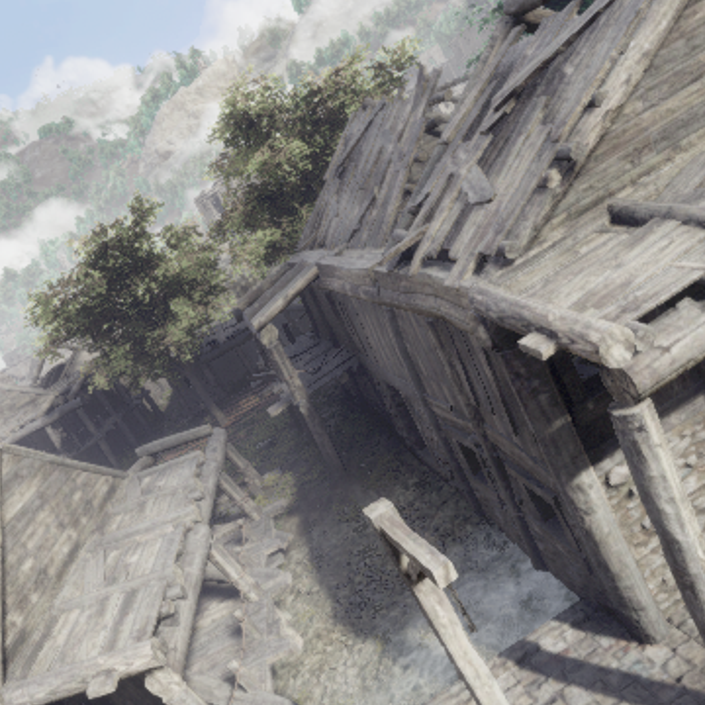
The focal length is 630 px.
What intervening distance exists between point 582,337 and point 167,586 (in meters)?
8.59

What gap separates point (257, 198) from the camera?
26.5 metres

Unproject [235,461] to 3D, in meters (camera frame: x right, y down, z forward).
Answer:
(-3.84, 3.56, 20.09)

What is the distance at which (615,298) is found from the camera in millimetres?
7231

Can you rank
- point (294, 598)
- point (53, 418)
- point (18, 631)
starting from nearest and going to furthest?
point (18, 631)
point (294, 598)
point (53, 418)

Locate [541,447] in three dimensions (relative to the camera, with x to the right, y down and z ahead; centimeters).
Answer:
(260, 134, 896)

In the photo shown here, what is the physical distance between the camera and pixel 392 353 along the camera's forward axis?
575 inches

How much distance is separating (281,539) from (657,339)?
12.6 m

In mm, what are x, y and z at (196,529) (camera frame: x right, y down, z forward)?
(-3438, 3898, 13378)

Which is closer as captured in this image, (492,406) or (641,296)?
(641,296)

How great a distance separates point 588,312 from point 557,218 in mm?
2079

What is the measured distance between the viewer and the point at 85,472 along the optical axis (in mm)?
15238

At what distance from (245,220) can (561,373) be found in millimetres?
20493

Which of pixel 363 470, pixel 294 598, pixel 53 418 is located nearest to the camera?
pixel 294 598

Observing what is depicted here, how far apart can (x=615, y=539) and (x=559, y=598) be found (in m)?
4.02

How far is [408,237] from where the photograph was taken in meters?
11.1

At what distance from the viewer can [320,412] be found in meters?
24.6

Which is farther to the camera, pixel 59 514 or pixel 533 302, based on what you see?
pixel 59 514

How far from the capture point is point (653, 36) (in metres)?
8.45

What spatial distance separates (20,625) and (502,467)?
901 centimetres

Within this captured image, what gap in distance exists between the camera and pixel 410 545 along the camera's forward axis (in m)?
5.90

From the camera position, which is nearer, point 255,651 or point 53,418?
point 255,651

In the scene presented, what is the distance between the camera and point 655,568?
31.7 feet
